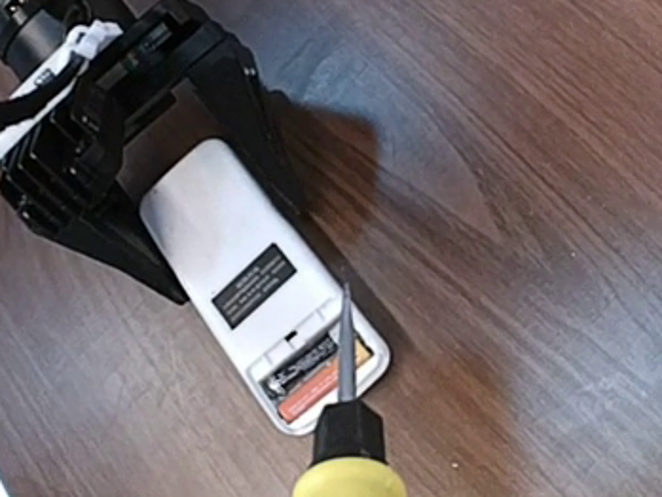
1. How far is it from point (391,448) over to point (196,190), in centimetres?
It's about 13.9 centimetres.
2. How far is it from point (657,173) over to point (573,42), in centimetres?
It's about 7.0 centimetres.
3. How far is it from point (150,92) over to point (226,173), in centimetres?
It's about 6.1 centimetres.
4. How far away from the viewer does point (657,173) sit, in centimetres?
23.7 centimetres, roughly.
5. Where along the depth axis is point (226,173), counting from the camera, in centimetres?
Estimated at 28.1 centimetres.
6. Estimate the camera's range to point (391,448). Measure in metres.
Point (391,448) sits about 0.247 metres away.
